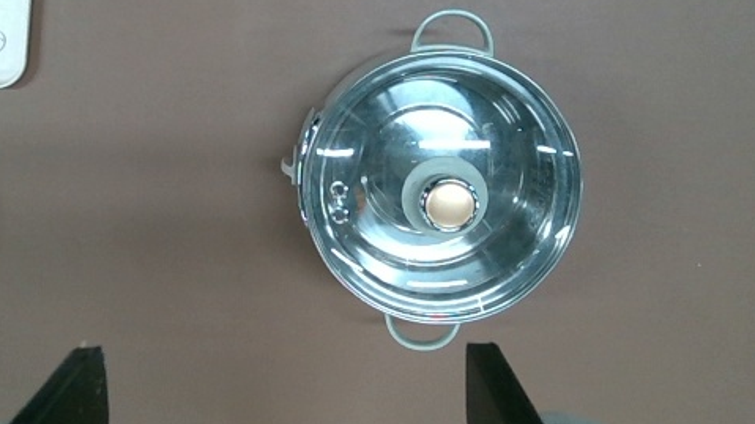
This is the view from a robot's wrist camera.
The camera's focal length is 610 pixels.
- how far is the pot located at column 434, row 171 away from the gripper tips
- It's 34.9 cm.
